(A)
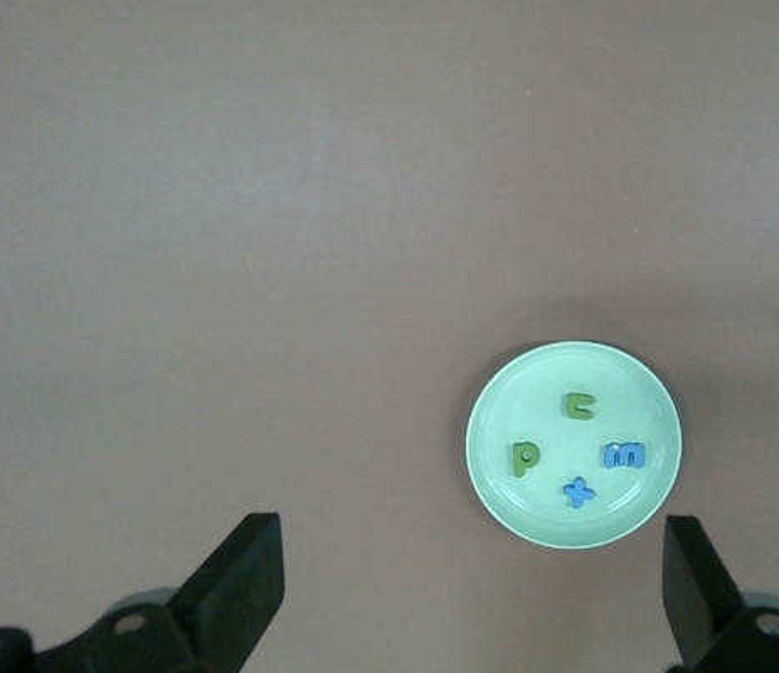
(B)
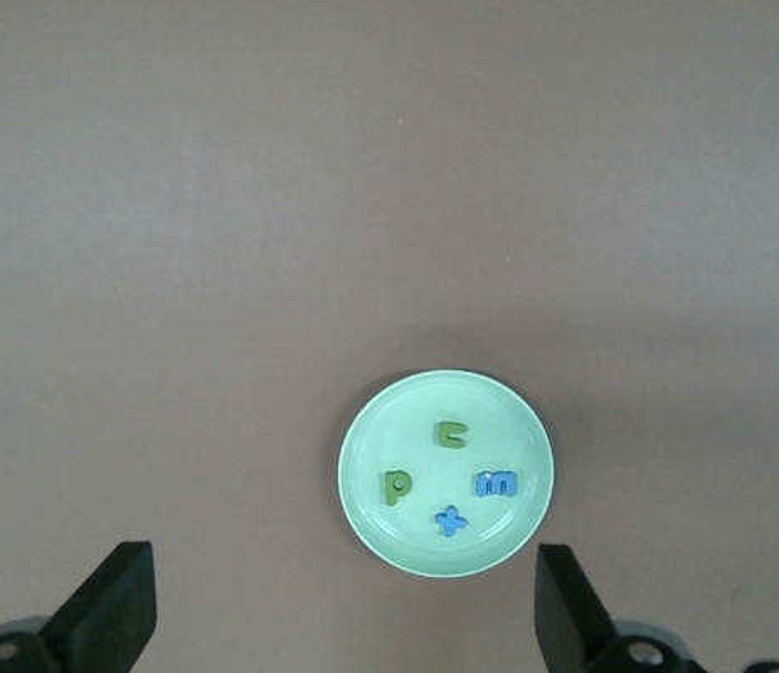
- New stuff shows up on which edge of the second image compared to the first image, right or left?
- right
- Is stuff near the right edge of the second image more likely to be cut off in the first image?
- yes
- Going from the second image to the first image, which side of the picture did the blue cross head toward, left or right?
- right
